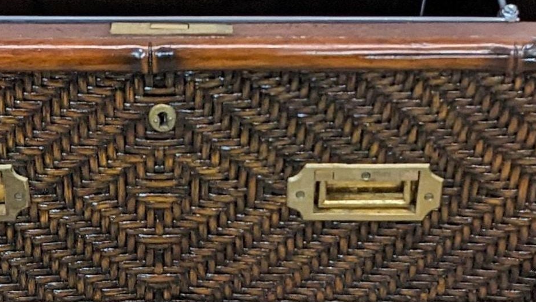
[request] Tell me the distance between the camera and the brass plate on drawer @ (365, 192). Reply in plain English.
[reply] It's 158 cm away.
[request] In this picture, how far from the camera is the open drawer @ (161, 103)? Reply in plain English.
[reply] I'd estimate 153 cm.
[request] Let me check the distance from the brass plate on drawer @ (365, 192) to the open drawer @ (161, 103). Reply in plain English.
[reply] 14 cm or so.
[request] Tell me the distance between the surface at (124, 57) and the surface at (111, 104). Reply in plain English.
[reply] I'd say 4 cm.
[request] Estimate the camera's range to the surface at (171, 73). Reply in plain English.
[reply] I'd say 152 cm.
